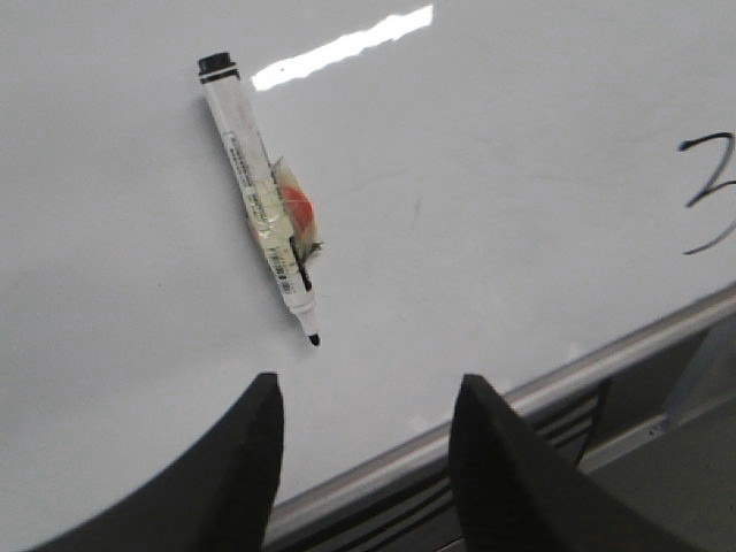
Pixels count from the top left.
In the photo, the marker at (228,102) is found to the left of the gripper.
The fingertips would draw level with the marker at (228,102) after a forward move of 0.140 meters.
